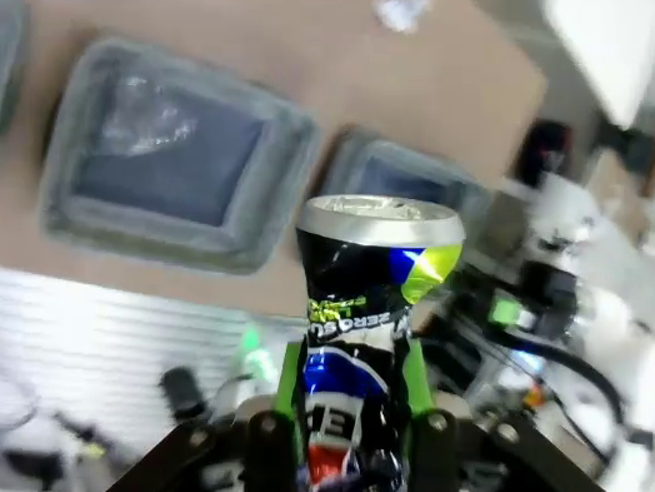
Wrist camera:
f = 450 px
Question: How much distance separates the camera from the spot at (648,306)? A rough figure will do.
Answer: Approx. 271 centimetres

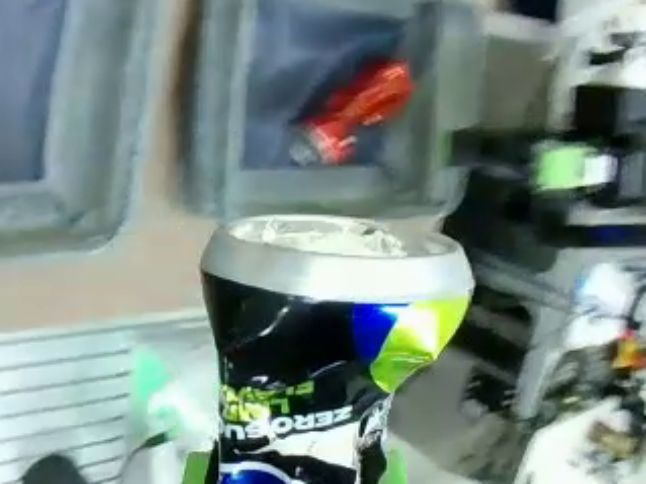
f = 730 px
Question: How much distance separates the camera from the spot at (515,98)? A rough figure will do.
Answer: Approx. 258 centimetres

